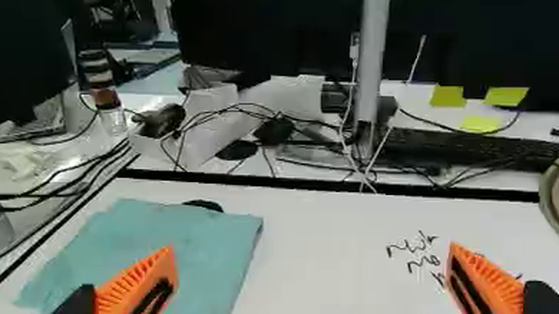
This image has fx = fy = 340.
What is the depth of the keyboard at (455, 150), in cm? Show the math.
Actual size ≈ 31.2 cm
Edge pixels: (384, 145), (556, 159)
Size in the image = √((556 − 384)² + (159 − 145)²) = 173 px
Distance = focal length × actual size / size in the image = 340 × 31.2 / 173 = 61.3 cm
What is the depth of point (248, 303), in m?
0.40
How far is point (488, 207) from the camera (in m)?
0.56
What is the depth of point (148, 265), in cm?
15.5
